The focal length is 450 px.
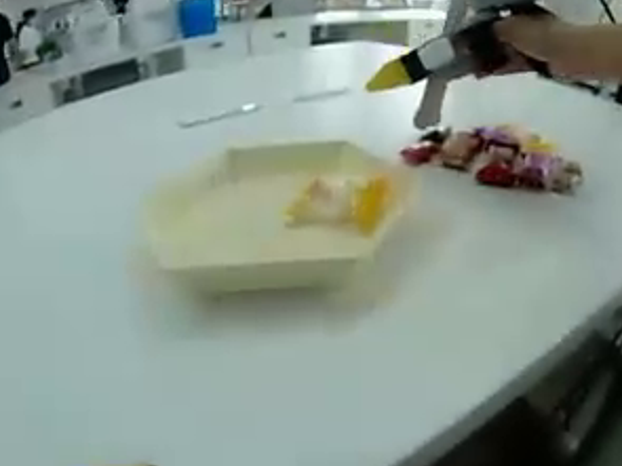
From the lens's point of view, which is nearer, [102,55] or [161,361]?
[161,361]

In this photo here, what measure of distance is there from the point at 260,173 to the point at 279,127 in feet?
0.592

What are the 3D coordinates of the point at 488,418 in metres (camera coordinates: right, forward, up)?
(0.084, 0.191, -0.091)

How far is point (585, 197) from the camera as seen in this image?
1.176ft

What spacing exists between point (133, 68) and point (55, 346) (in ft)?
11.111

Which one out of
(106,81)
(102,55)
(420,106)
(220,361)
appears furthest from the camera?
(106,81)

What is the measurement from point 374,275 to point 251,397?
11.6 cm

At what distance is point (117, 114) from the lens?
31.40 inches

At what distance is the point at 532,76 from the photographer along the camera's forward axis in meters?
0.866

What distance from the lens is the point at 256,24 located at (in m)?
2.691

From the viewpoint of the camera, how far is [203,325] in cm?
25.5

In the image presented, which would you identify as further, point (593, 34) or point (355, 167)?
point (355, 167)

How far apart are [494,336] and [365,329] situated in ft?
0.233

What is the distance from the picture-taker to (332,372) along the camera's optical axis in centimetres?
21.5

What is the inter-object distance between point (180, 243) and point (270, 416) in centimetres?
17.3

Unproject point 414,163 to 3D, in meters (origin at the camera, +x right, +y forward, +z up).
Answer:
(0.101, 0.433, 0.070)

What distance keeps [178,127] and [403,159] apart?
1.180 feet

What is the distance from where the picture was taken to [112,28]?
6.881ft

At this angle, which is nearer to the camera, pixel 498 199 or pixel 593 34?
pixel 593 34

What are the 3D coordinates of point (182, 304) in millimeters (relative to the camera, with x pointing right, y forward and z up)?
(-83, 275, -43)

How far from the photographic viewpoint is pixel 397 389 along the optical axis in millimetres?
200

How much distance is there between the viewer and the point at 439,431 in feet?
0.578

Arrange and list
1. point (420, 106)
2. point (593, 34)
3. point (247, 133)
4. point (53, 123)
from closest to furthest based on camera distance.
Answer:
point (593, 34) < point (420, 106) < point (247, 133) < point (53, 123)
